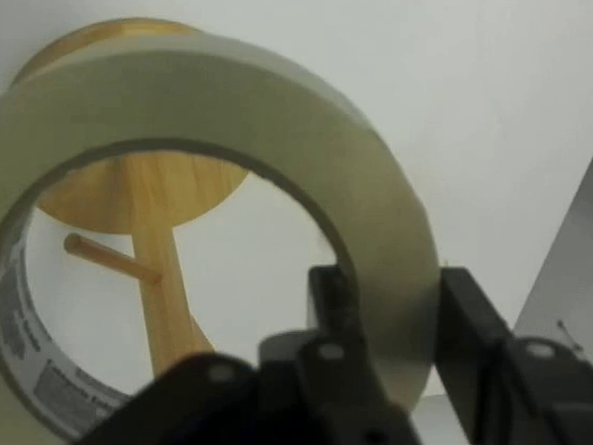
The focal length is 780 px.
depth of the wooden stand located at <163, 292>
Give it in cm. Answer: About 38.3 cm
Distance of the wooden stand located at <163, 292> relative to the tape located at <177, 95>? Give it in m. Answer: About 0.253 m
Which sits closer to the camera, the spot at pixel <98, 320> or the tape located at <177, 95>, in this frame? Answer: The tape located at <177, 95>
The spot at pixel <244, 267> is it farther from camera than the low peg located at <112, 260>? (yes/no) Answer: Yes
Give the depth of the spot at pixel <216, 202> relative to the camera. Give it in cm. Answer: About 52.7 cm
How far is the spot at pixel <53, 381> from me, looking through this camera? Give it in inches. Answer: About 7.0 in
